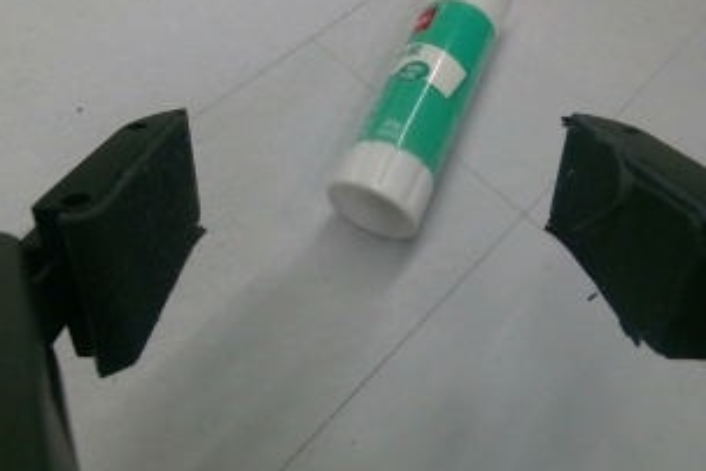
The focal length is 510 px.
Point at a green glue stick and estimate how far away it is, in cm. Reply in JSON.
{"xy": [380, 185], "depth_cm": 12.2}
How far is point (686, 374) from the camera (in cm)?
12.6
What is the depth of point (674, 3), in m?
0.190
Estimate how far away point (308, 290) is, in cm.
13.3
